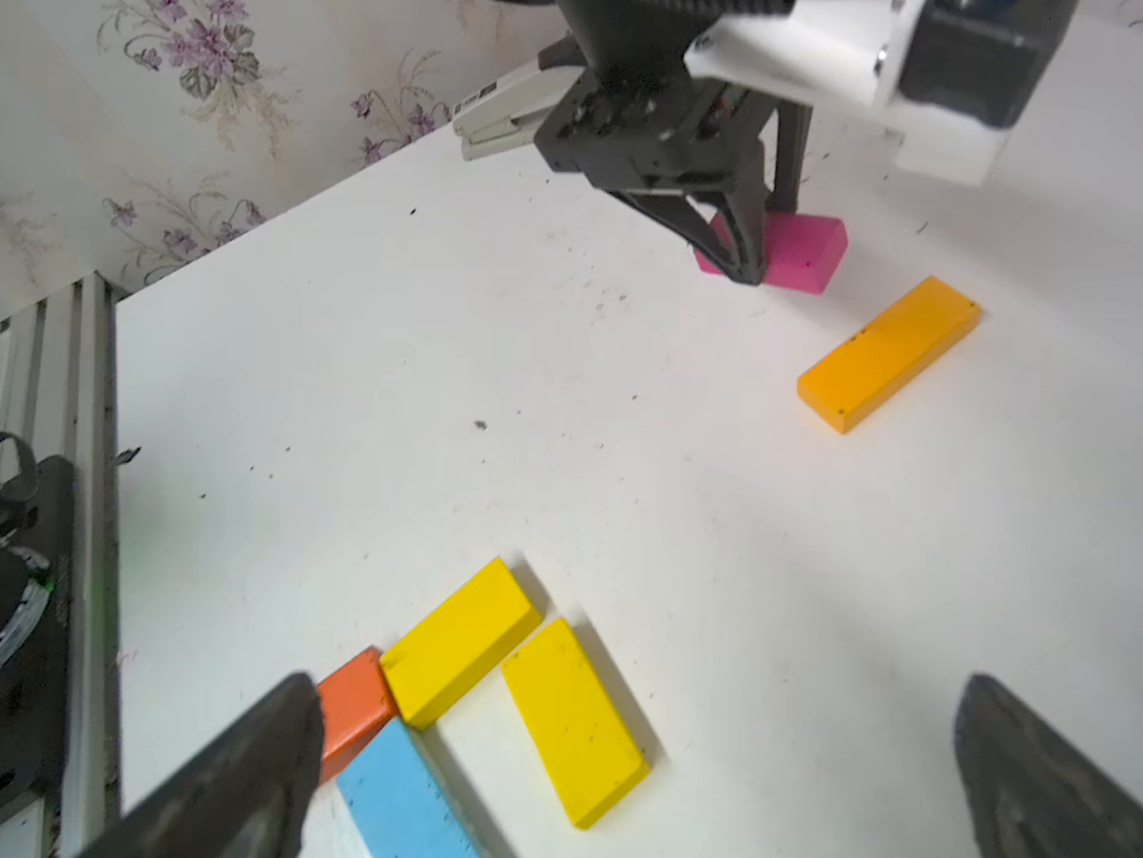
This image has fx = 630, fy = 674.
**Let me know whether the yellow block near (867, 369) exceeds 50 mm in width.
A: Yes
B: No**
B: No

**Looking at this photo, what's the depth of the orange block near (352, 694)?
A: 423 mm
B: 151 mm
C: 252 mm**
C: 252 mm

**Distance of the yellow block near (867, 369) from the lens?
A: 194 mm
B: 297 mm**
B: 297 mm

**i need the depth for the light blue block near (415, 835)
A: 218 mm
B: 357 mm
C: 585 mm**
A: 218 mm

